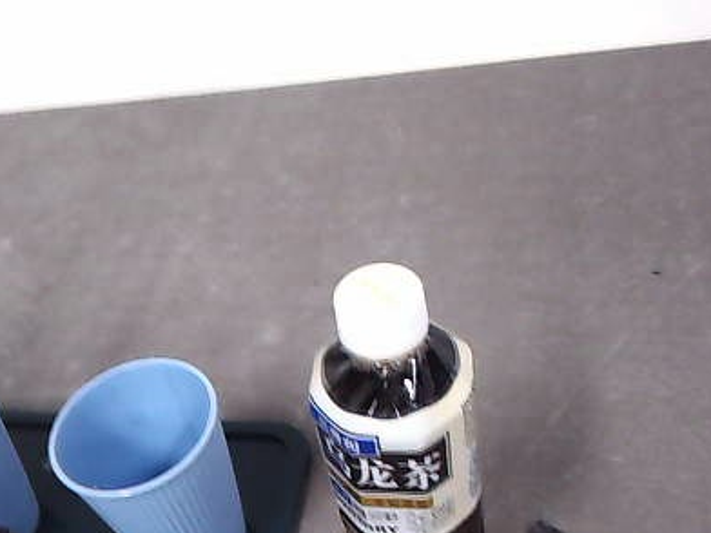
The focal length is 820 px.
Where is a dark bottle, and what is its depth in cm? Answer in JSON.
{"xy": [401, 457], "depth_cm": 28.6}
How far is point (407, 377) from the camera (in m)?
0.28
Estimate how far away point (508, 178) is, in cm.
62.1
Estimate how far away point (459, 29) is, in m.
0.72
